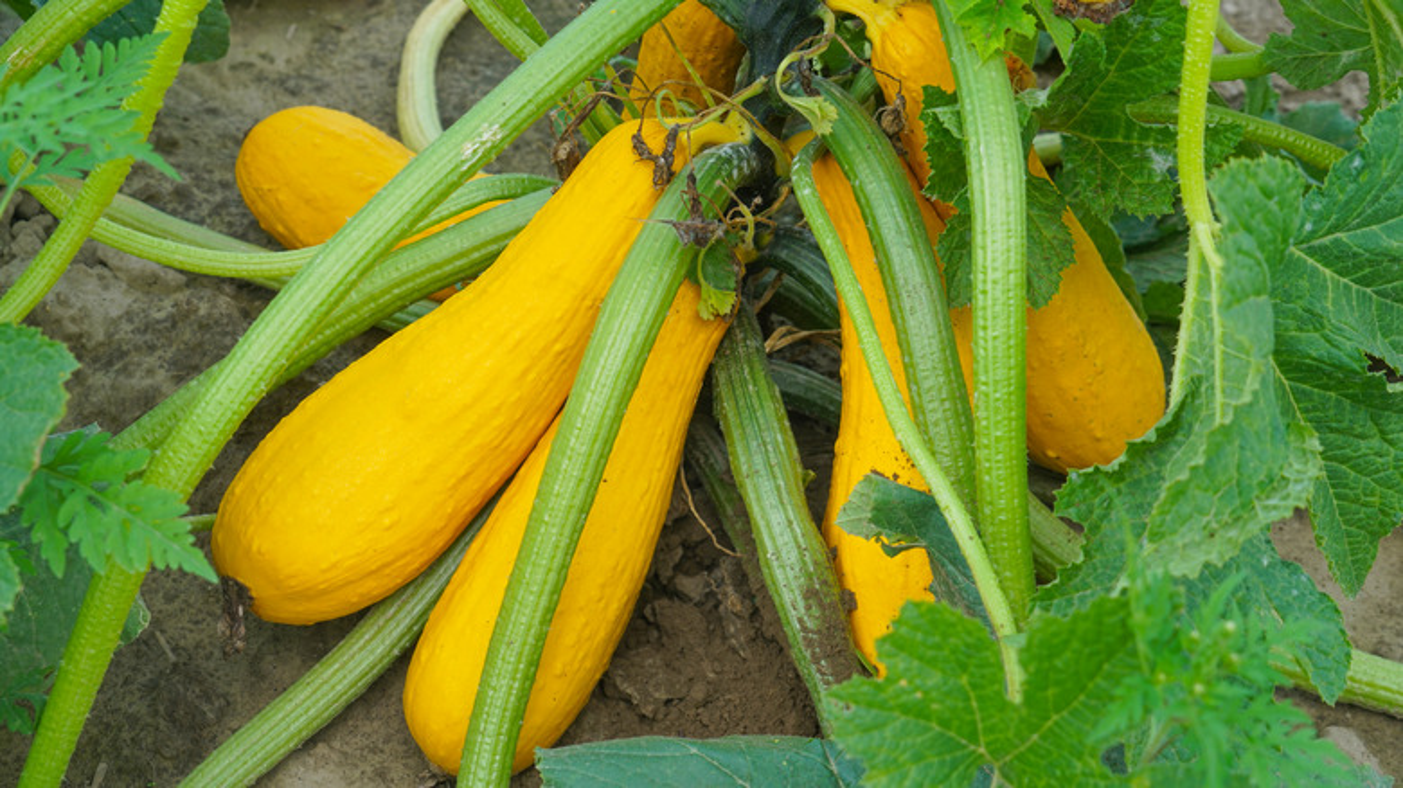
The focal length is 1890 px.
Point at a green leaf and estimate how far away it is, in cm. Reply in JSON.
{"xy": [107, 510], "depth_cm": 52.7}
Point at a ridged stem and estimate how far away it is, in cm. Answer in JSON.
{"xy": [583, 459], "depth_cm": 60.8}
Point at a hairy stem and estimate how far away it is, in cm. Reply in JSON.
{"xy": [1251, 130], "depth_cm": 70.6}
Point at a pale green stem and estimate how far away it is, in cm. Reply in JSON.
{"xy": [909, 425], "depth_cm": 58.2}
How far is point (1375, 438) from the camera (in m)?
0.576
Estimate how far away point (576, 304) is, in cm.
67.1
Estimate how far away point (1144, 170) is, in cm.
63.5
